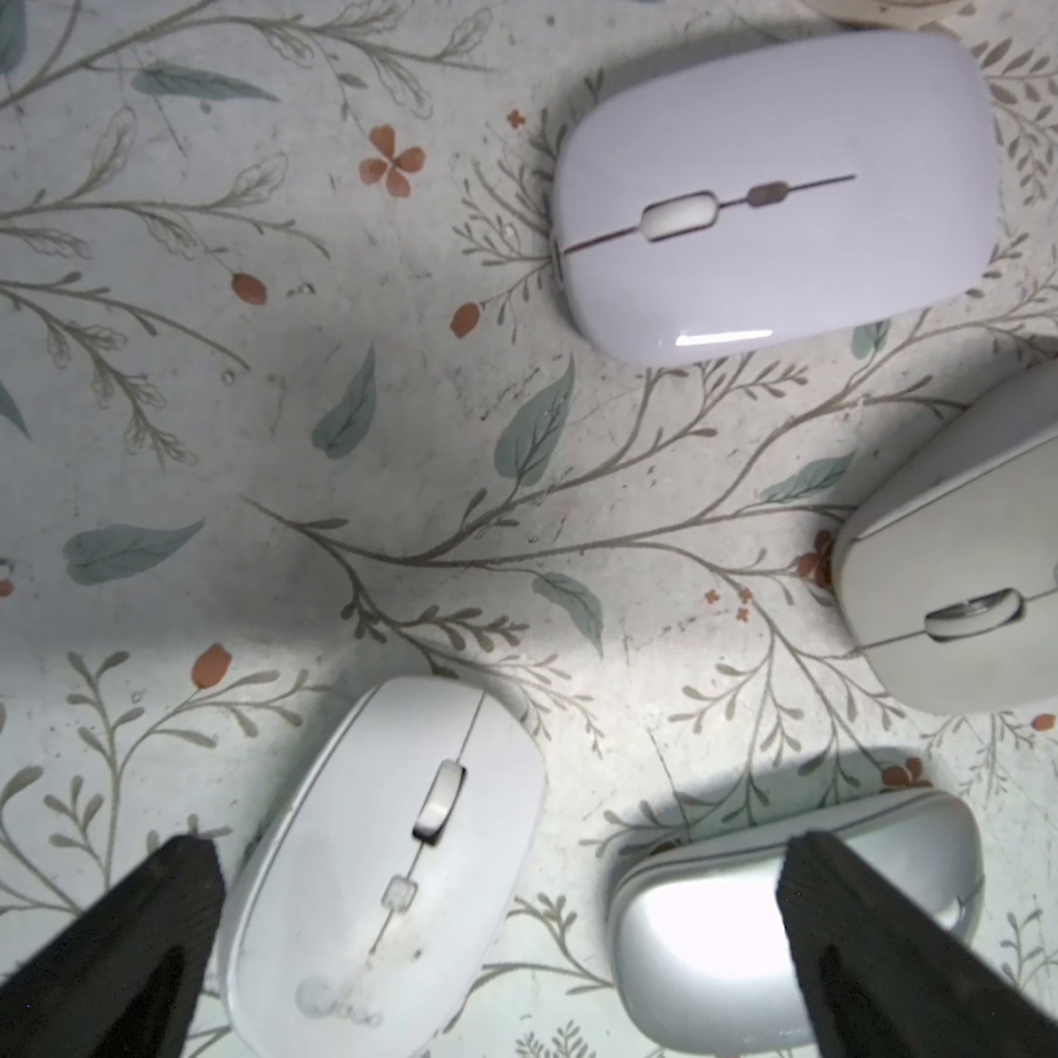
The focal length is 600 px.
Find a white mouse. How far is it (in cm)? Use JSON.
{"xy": [779, 202], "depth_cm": 12.5}
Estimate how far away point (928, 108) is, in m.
0.13
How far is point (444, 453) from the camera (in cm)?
14.6
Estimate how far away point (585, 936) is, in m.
0.17
